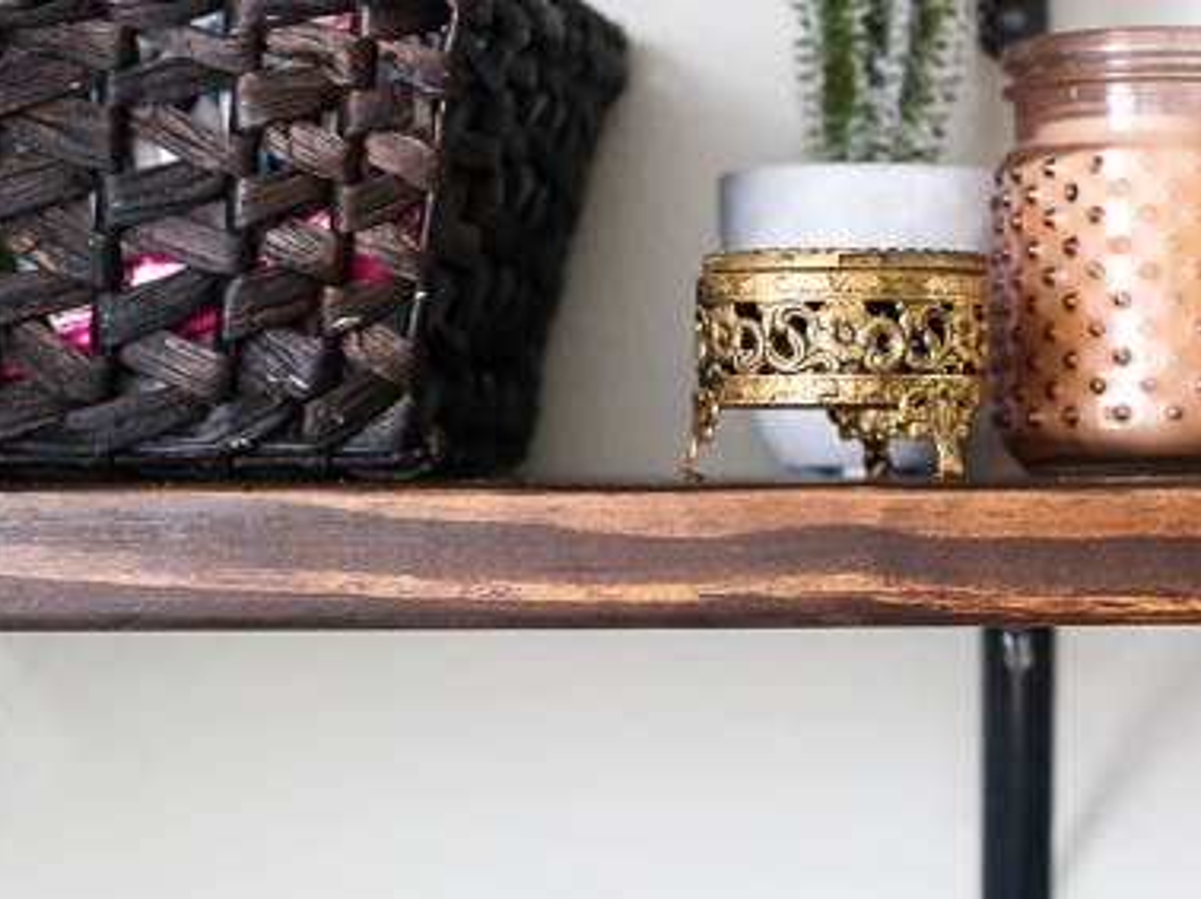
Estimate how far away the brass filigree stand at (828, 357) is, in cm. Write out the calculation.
Opposite edges: (694, 358), (989, 358)
Physical span ≈ 7.2 cm
Apparent span = 989 - 694 = 295 px
Focal length ≈ 2510 px
Depth = focal length * physical span / apparent span = 2510 * 7.2 / 295 = 61.3 cm
